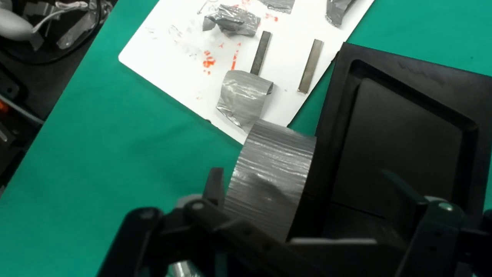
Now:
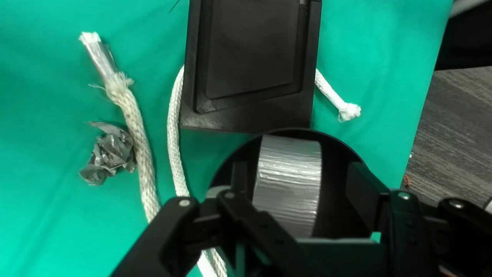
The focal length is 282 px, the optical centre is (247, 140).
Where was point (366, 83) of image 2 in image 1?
out of view
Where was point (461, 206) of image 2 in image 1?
on the gripper
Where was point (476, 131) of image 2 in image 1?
out of view
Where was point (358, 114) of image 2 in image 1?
out of view
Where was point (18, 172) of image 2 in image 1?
out of view
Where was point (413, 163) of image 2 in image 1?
out of view
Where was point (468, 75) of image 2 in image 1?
out of view
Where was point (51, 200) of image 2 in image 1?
out of view
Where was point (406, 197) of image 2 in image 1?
on the gripper
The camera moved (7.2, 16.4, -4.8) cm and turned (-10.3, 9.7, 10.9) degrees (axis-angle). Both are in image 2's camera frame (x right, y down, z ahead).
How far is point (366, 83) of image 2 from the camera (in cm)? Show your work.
Same point in image 1: out of view, so can't triangulate
Depth by eye ~ 35.4 cm
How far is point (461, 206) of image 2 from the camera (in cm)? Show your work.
Same point in image 1: it moves with the camera, so can't triangulate
Depth by eye ~ 11.3 cm
